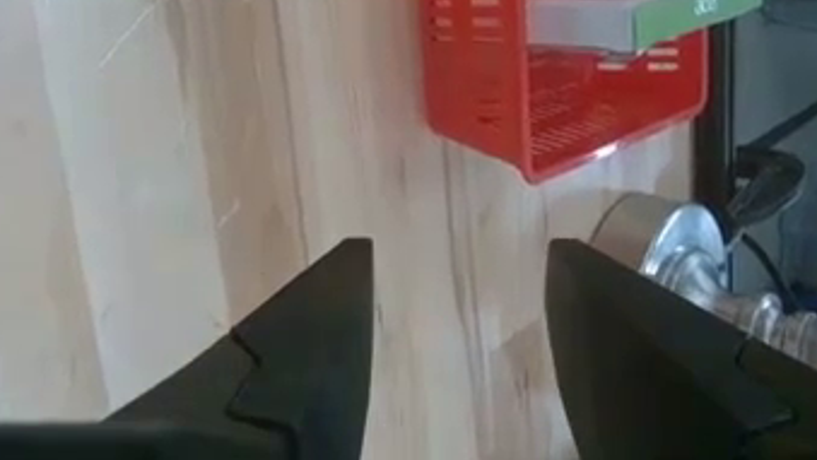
(1) Estimate the left/right move needed to align the gripper with the green-edged packet at (647,18).
Solution: 2.9 inches to the right to line up with the green-edged packet at (647,18).
(2) how far do I still have to push forward to be even with the green-edged packet at (647,18)
Solution: Something like 6.2 inches.
